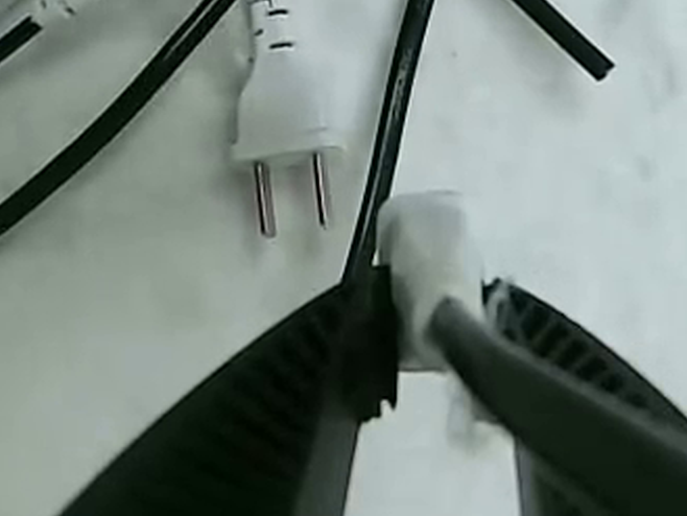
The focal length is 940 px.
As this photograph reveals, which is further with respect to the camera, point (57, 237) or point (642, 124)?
point (57, 237)

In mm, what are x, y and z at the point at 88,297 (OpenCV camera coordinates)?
(-54, 8, 214)

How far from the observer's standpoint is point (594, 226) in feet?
0.641

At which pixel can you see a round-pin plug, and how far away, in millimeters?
[287,107], 201 millimeters

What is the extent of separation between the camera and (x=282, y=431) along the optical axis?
0.344ft

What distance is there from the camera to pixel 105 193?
212 mm

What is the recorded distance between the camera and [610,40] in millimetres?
192

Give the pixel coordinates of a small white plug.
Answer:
[424,249]

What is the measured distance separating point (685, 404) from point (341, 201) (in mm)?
85

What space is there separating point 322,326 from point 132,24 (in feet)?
0.369

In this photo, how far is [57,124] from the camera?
0.212 m

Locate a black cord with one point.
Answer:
[404,97]

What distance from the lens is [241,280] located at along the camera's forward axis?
0.208m

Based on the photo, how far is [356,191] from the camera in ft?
0.665

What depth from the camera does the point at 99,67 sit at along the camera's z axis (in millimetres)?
210

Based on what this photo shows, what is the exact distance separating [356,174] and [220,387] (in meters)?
0.097

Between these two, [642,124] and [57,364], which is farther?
[57,364]

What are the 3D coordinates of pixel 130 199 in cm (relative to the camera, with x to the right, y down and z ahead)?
(-4.5, -1.3, 21.1)
